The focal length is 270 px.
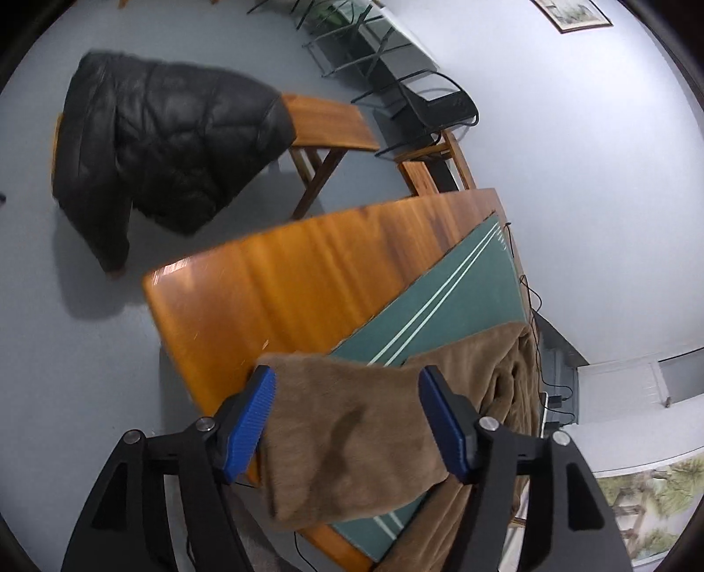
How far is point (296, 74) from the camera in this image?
1.267 metres

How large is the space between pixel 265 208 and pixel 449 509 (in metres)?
1.090

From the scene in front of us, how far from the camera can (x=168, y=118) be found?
29.6 centimetres

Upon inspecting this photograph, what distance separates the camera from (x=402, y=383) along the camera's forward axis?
18.8 cm

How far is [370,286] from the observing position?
22.0cm

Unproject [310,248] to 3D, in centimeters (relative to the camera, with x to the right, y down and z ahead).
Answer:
(-2.5, -3.7, 18.6)

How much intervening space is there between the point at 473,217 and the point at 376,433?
438 mm

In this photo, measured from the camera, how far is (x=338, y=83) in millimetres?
1539

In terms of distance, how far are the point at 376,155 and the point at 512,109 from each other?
1.132 meters

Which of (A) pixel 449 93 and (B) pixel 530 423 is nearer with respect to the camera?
(B) pixel 530 423

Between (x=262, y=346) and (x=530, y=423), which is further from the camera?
(x=530, y=423)

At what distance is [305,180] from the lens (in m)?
0.956

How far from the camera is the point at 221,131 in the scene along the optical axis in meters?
0.387

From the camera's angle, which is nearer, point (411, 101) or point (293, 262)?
point (293, 262)

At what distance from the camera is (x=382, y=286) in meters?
0.229

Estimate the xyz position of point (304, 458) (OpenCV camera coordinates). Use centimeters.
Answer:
(-2.5, 9.2, 13.7)

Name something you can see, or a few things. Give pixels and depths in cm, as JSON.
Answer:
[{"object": "wooden bench", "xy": [335, 119], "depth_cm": 71.2}, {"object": "black padded jacket", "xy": [167, 137], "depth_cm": 31.6}, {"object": "brown fleece", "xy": [352, 431], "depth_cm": 15.9}, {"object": "green mat", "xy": [462, 299], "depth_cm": 31.8}, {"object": "wooden table", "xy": [286, 273], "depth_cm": 16.9}]

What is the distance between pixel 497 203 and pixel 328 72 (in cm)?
163.4
